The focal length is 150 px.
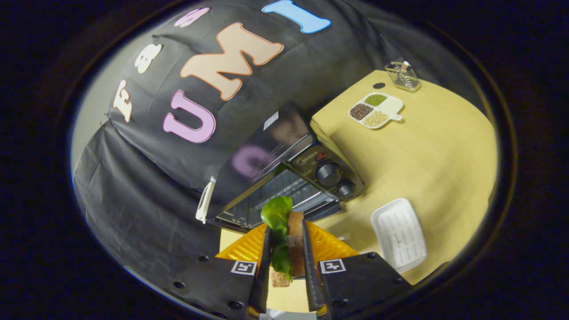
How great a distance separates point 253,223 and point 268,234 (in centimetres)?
29.8

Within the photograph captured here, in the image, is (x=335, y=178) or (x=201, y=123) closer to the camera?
(x=335, y=178)

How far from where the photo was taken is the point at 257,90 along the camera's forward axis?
52.5 cm

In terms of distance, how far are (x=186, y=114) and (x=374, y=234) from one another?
865 mm

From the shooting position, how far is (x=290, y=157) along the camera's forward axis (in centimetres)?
17.9

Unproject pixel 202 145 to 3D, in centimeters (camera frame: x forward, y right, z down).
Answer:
(69.6, -47.0, -13.1)

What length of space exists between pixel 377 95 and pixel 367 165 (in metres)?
0.306

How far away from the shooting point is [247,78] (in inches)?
18.56

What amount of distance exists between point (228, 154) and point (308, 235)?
76.5cm

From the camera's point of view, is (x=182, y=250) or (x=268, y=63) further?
(x=182, y=250)

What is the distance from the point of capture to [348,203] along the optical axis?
29.4 centimetres

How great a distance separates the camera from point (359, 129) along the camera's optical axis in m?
0.373

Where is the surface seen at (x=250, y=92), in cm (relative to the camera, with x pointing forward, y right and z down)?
(52.8, -16.1, -35.4)

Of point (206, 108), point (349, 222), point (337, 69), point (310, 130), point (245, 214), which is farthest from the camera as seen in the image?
point (206, 108)

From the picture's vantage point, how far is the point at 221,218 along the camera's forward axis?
12.33 inches

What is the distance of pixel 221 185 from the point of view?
333 mm

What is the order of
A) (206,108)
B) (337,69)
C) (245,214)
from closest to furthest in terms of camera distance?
(245,214) → (337,69) → (206,108)

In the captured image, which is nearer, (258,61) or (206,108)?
(258,61)

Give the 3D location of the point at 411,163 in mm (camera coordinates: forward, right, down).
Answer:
(235, 269, -5)

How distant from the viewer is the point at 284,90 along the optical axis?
0.531 metres

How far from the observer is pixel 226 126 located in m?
0.641

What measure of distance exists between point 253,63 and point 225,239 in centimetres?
86.1

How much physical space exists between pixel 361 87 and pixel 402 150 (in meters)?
0.390
